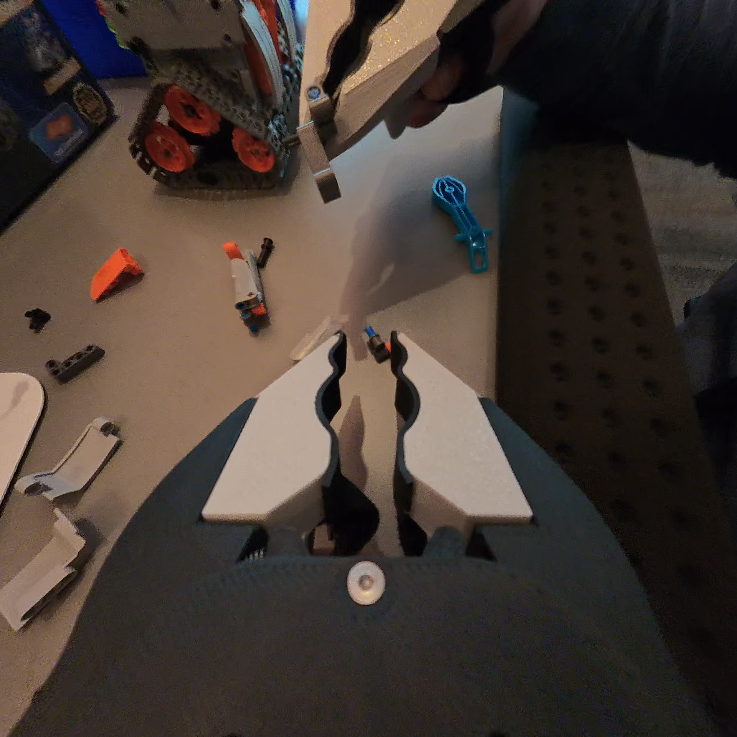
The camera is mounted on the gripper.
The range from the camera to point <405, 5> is twelve centimetres.
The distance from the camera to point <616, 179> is twenty-three centimetres.
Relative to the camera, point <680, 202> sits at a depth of one hundred twenty-eight centimetres.
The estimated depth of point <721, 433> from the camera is sixteen centimetres.
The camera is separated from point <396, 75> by thirteen centimetres.
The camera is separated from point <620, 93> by twenty-two centimetres.
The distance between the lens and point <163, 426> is nineteen centimetres.
